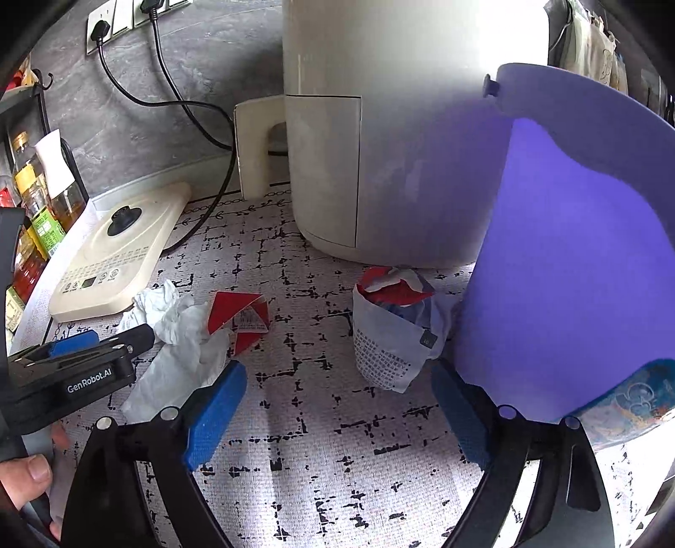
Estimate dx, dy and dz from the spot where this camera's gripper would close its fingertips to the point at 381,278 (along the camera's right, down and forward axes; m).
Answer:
(0.022, -0.042, 0.002)

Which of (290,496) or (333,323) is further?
(333,323)

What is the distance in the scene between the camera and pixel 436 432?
0.415ft

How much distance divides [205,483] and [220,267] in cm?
17.7

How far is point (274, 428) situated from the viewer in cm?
13.0

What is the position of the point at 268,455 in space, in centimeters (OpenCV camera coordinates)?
(-3.8, 9.3, 12.0)

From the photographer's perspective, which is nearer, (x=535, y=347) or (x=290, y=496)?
(x=535, y=347)

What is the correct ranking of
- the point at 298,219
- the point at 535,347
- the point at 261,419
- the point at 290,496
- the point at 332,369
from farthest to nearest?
1. the point at 298,219
2. the point at 332,369
3. the point at 261,419
4. the point at 290,496
5. the point at 535,347

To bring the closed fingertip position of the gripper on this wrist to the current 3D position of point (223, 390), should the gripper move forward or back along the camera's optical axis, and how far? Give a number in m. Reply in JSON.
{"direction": "back", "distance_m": 0.045}

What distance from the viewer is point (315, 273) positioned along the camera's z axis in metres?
0.213

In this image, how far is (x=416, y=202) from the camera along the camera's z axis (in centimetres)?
15.8

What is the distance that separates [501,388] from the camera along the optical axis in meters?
0.089

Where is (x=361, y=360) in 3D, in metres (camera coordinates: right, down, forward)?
(0.014, 0.040, 0.140)

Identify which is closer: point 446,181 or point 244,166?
point 446,181

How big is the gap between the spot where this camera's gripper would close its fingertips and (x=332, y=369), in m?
0.032

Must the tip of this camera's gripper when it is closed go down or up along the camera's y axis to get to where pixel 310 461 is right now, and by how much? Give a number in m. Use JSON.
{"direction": "down", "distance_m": 0.057}

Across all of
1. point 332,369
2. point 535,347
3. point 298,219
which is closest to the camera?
point 535,347

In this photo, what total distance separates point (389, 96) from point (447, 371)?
0.453 feet

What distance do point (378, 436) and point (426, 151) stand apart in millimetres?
165

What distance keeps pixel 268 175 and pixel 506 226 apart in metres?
0.239

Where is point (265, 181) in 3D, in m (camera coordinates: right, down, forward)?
(-0.076, -0.113, 0.250)

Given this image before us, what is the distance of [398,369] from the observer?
0.128 m

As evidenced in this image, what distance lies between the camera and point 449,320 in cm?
13.7

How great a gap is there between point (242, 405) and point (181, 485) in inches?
4.08

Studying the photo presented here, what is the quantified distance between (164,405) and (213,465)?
0.050m

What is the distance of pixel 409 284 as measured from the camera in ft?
0.377

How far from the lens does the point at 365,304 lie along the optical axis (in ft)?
0.418
